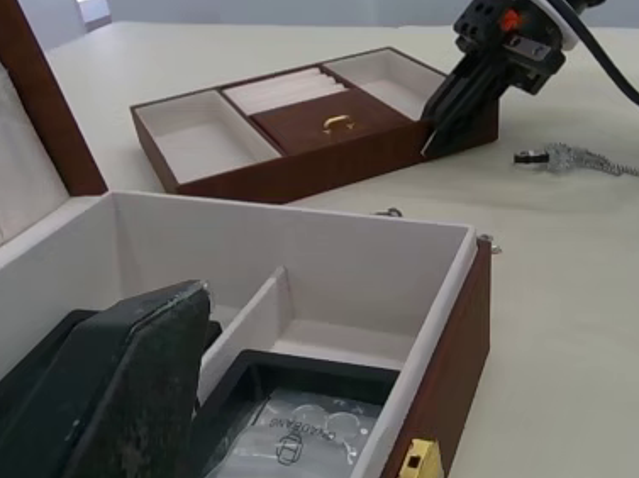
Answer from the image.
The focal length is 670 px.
further back: pixel x=551, y=311 or pixel x=131, y=416:
pixel x=551, y=311
real distance pixel x=385, y=246 to pixel x=382, y=163:
16.8 centimeters
depth excess of pixel x=526, y=27 over pixel x=385, y=246:
11.7 centimeters
